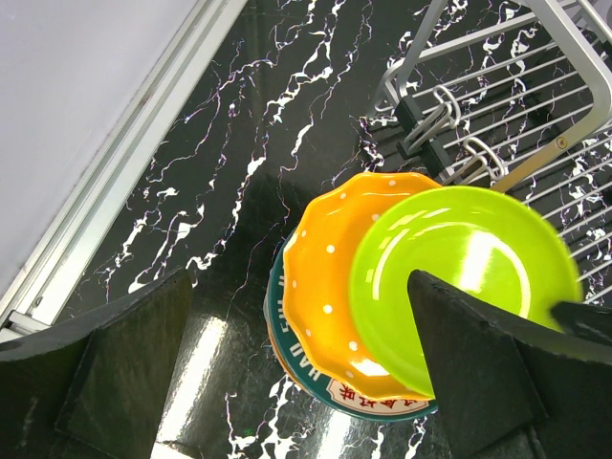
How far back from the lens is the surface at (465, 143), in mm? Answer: approximately 453 millimetres
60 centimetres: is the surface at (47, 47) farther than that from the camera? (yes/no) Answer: no
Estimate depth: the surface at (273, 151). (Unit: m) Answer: approximately 0.442 metres
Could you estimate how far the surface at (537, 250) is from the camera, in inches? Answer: approximately 10.3 inches
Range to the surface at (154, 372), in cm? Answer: approximately 11.1 centimetres
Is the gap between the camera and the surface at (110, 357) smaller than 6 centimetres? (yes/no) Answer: no
